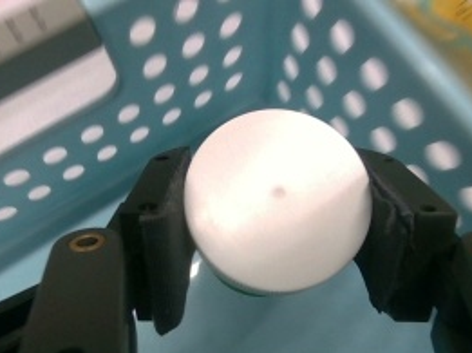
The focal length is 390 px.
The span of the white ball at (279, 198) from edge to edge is 4 cm.
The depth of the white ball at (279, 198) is 8 cm.
